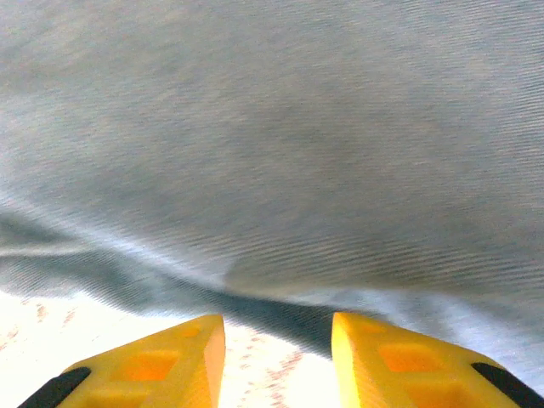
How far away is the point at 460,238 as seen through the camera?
118 millimetres

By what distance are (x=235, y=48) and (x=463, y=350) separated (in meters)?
0.120

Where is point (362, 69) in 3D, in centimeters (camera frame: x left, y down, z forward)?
(-3.2, -4.8, 11.9)

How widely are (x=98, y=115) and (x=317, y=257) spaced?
10.8 cm

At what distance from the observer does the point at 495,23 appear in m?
0.110

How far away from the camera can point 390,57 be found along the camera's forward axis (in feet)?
0.384

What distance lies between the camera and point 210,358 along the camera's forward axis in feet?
0.252

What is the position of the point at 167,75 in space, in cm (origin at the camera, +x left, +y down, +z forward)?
(4.3, -5.1, 13.2)

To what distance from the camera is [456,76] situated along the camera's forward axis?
11.4 centimetres

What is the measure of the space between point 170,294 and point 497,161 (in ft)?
0.440

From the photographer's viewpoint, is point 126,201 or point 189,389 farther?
point 126,201

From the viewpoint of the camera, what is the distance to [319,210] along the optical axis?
0.414ft

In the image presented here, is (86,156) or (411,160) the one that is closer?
(411,160)

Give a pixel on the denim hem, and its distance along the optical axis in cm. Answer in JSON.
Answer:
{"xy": [272, 153], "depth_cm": 12.8}

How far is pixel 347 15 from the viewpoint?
118 mm

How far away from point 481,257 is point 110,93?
0.158 metres

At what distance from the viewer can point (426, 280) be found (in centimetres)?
11.8
